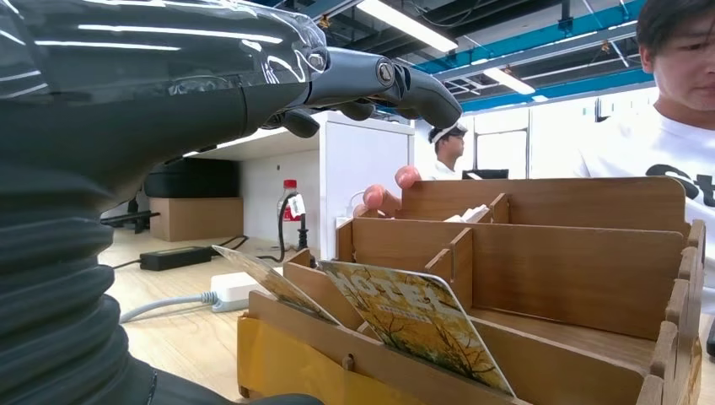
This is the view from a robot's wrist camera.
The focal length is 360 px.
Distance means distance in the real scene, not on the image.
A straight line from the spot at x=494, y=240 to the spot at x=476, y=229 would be 0.5 inches long.
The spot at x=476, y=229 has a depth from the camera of 8.6 inches.
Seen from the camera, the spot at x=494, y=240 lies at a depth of 8.3 inches.
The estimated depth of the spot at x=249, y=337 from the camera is 8.5 inches.
